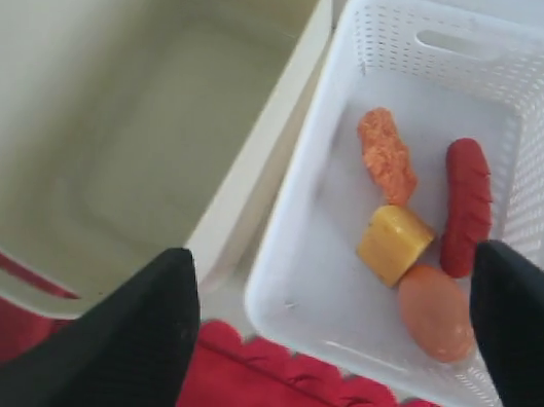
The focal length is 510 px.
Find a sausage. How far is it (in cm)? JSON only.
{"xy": [468, 202], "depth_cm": 33.7}
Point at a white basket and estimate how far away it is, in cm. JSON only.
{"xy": [331, 258], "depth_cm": 34.8}
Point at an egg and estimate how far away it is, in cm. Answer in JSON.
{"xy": [437, 312], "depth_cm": 30.6}
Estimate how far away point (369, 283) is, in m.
0.341
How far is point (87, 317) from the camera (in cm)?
8.6
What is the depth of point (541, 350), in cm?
8.6
